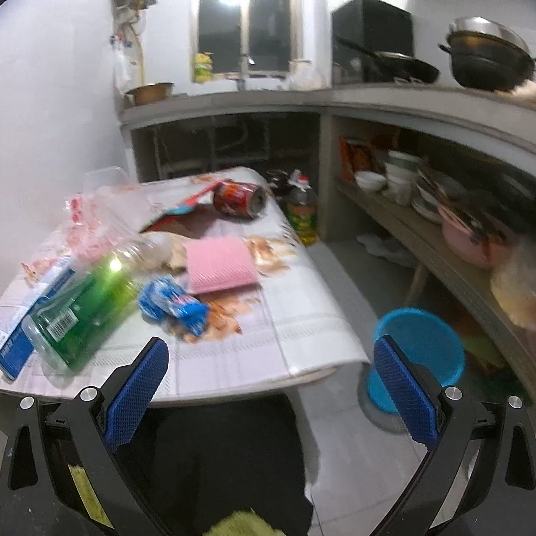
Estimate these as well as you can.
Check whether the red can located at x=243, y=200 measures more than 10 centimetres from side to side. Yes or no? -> No.
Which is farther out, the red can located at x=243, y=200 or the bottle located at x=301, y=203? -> The farther one is the bottle.
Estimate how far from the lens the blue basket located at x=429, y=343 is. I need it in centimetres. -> The depth is 59 centimetres.
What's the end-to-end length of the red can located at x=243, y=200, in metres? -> 0.10 metres, roughly.
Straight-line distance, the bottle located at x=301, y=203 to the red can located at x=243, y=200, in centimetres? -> About 79 centimetres.
